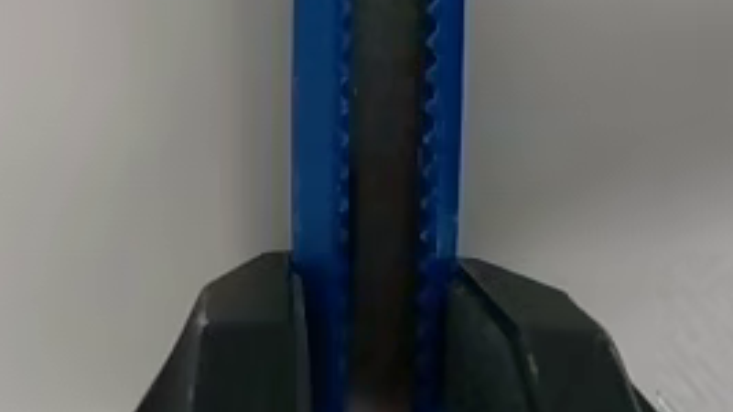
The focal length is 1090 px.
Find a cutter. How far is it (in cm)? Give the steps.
Position in the image: (382, 72)
Edges: (291, 111), (458, 118)
Apparent size = √((458 − 291)² + (118 − 111)²) = 167 px
True size ≈ 1.4 cm
Depth = focal length × true size / apparent size = 1090 × 1.4 / 167 = 9.1 cm
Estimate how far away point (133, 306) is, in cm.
10.2
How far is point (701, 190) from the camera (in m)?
0.108
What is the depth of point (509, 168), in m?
0.106
